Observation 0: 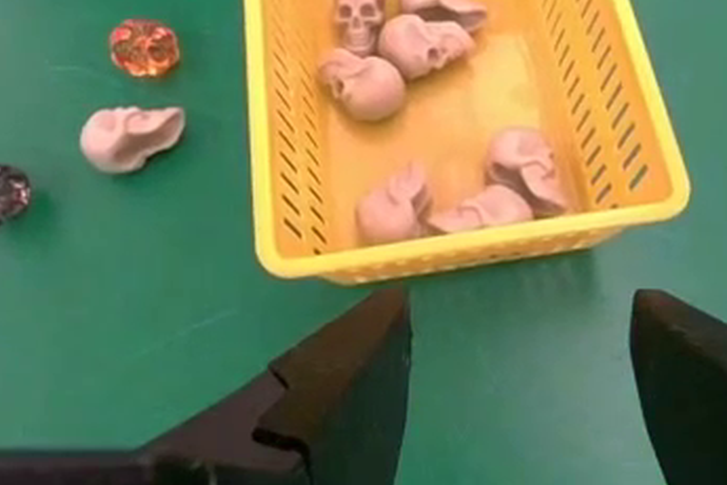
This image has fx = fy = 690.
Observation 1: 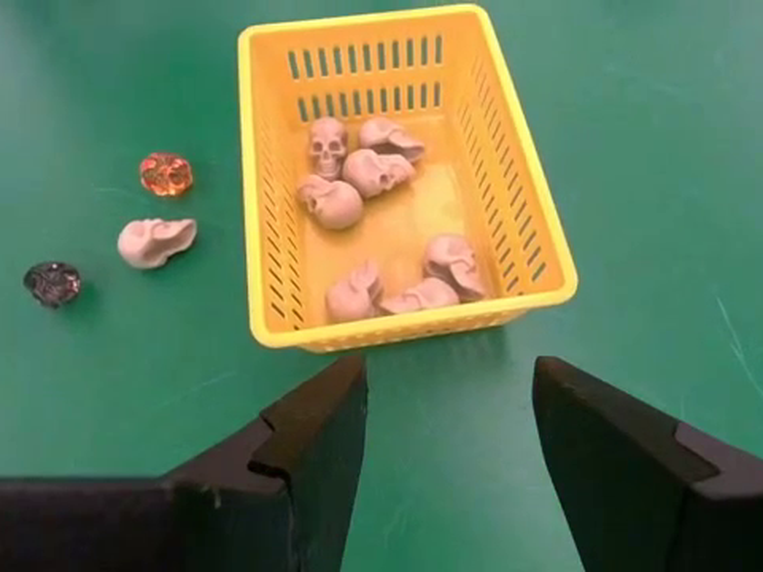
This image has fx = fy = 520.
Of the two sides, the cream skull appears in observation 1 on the left.
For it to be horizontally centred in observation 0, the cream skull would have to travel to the right.
